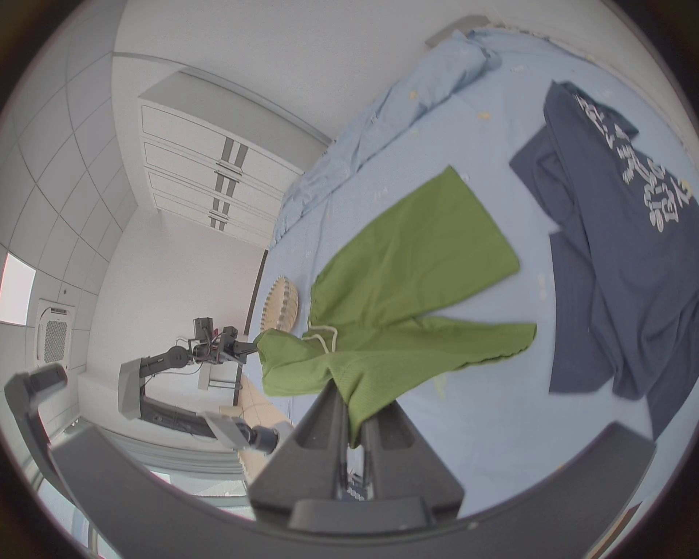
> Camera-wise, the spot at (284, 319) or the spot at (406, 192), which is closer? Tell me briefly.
The spot at (406, 192) is closer to the camera.
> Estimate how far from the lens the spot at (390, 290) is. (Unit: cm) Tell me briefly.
Maybe 34.6 cm.
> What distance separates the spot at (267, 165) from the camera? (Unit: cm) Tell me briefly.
Roughly 126.5 cm.
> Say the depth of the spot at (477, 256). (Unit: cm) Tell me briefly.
24.7 cm from the camera.
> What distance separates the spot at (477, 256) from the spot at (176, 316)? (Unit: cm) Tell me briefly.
It's about 365.9 cm.
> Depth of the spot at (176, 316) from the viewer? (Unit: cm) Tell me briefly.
Close to 233.0 cm.
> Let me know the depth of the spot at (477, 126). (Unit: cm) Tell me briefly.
I'd say 29.3 cm.
